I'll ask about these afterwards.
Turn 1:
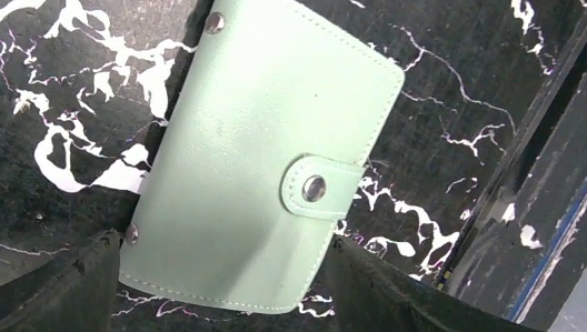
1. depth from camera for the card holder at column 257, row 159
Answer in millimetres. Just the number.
159
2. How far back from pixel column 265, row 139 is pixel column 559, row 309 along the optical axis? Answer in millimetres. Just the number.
209
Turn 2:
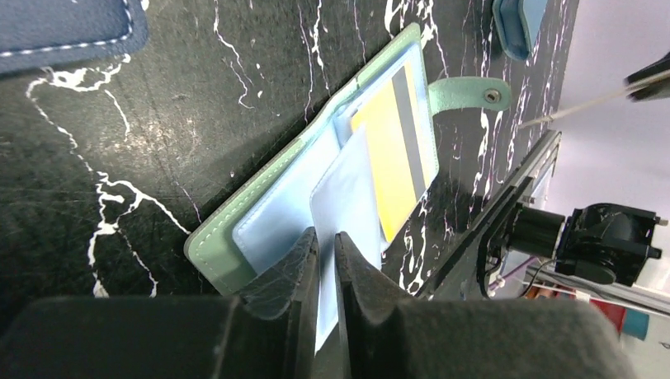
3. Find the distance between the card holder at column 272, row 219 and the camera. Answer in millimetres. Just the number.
130
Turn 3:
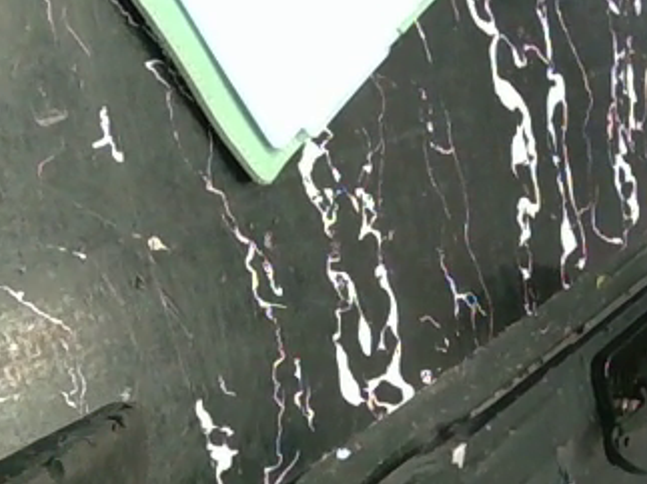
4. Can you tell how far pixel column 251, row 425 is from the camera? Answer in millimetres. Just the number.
297
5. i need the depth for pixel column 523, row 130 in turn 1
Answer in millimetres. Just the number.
275
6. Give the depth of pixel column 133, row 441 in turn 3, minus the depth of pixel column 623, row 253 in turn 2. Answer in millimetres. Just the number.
-231
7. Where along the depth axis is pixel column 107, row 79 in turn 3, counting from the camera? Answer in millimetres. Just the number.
265
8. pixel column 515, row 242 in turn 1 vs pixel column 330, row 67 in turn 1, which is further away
pixel column 515, row 242 in turn 1
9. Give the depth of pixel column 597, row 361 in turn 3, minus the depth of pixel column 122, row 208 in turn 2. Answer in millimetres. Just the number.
373
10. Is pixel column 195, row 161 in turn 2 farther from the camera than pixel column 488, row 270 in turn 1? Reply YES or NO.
NO.
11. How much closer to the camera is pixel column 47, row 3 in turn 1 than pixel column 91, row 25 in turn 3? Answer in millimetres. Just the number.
136
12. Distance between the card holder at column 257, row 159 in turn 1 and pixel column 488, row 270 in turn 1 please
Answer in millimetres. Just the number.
205
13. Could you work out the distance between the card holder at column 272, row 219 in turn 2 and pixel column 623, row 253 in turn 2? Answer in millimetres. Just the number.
418
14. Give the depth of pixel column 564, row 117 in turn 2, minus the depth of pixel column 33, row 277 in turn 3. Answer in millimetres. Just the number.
394
